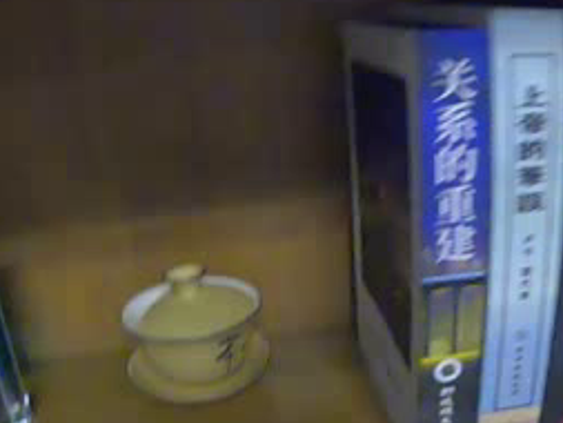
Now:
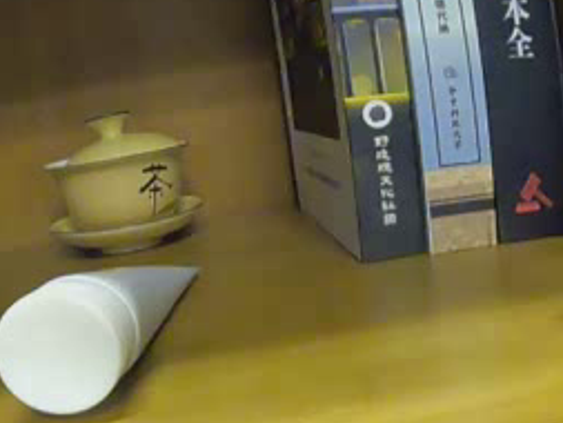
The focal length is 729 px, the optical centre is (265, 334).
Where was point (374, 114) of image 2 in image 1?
[445, 371]
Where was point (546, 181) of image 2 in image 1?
out of view
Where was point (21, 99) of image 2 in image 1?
[91, 218]
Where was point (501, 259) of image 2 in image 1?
out of view
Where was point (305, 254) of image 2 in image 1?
out of view
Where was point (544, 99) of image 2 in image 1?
out of view
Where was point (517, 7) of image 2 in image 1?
out of view
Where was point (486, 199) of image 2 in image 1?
out of view
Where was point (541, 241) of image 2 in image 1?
out of view
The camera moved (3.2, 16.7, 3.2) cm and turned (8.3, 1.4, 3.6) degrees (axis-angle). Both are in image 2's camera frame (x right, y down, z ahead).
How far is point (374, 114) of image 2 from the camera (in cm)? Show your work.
Match in image 1: (445, 371)
Lens distortion: too large to triangulate
Depth by eye: about 29.2 cm
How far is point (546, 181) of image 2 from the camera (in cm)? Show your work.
Match in image 1: out of view, so can't triangulate
Depth by eye: about 31.0 cm
